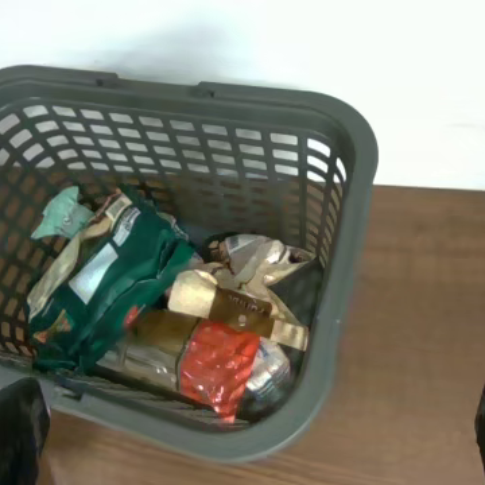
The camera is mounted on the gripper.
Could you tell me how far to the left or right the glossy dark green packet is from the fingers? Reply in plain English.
My estimate is 13 cm left.
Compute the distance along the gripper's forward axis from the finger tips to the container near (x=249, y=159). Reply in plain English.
39 cm or so.
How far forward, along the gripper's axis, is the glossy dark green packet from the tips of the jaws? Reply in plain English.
About 32 cm, forward only.
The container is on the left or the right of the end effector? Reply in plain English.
Left.
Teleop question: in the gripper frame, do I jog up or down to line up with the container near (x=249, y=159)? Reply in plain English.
Move down.
